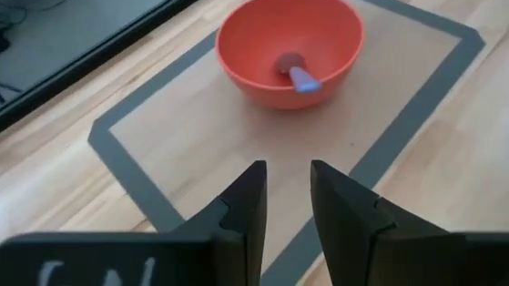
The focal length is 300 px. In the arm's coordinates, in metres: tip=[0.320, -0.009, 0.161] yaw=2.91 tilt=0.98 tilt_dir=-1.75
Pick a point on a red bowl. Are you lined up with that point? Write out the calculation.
Red bowl: pixel (289, 45)
Going straight down, the gripper lands at: (290, 267)
Gap right in the picture ≈ 0.010 m
Gap up in the picture ≈ 0.251 m
Picture right, in the arm's axes = (cos(yaw), sin(yaw)) = (cos(2.91), sin(2.91)) = (-0.973, 0.230)
Picture up, in the arm's axes = (-sin(yaw), cos(yaw)) = (-0.230, -0.973)
Move = gap right · picture right + gap up · picture up = 0.010 · (-0.973, 0.230) + 0.251 · (-0.230, -0.973) = (-0.067, -0.242) m
New position = tip + move = (0.320, -0.009) + (-0.067, -0.242) = (0.253, -0.251) m
Distance to move = √((-0.067)² + (-0.242)²) = 0.251 m
Lined up (within 0.02 m)? 0.251 ≥ 0.02, so no
